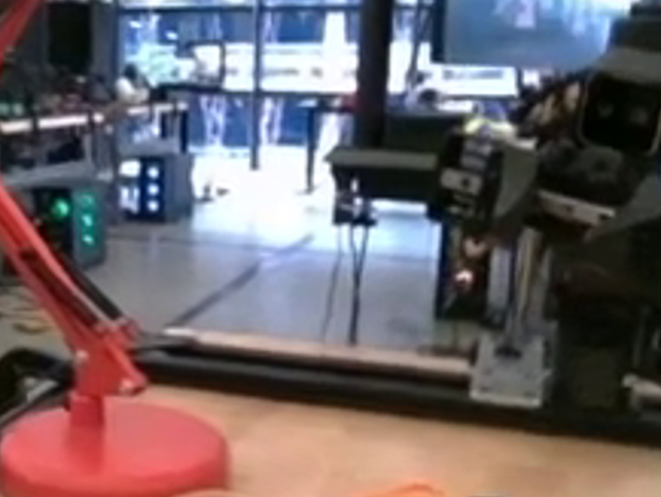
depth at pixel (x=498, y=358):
833 millimeters.
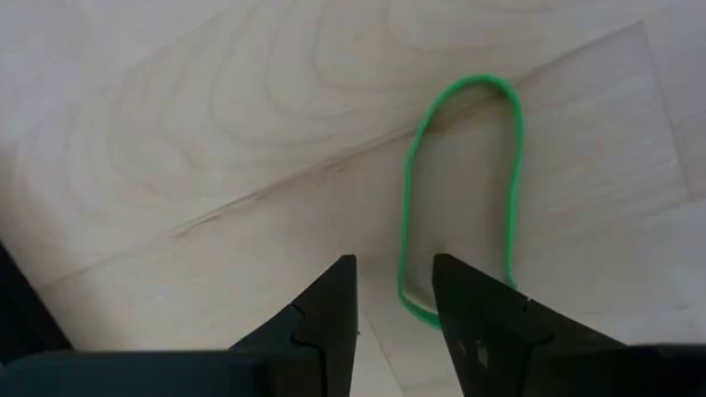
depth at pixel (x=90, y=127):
112 millimeters.
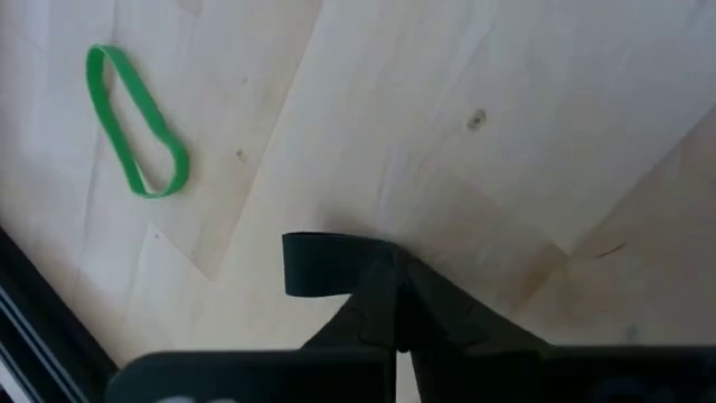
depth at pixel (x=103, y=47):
151 millimeters.
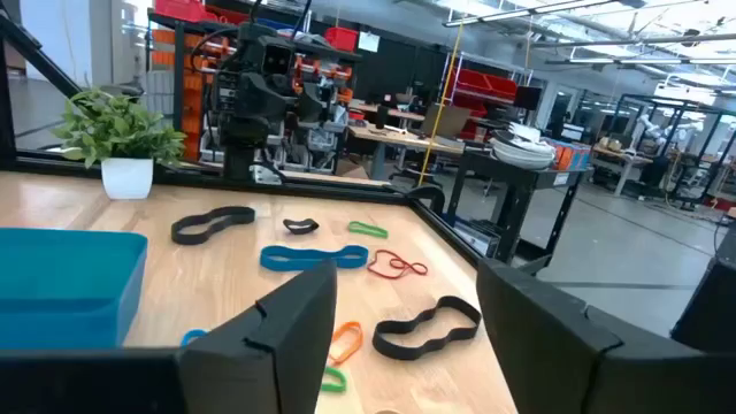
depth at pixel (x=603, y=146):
4969 millimeters.
